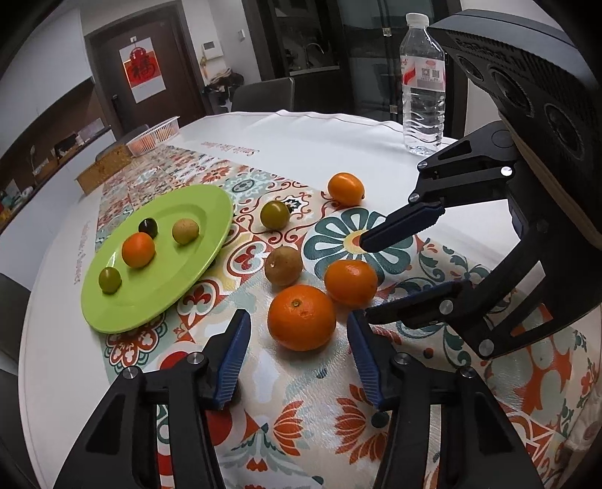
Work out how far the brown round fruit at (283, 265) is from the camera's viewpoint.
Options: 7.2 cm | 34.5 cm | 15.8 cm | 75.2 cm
15.8 cm
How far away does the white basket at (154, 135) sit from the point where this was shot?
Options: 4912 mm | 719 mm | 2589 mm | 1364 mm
719 mm
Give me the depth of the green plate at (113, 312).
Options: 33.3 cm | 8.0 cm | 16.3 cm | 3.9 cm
16.3 cm
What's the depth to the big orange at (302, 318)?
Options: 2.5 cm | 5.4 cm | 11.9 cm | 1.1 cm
11.9 cm
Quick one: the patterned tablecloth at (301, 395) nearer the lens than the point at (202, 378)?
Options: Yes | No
No
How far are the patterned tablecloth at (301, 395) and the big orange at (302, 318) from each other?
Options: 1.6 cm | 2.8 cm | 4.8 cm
4.8 cm
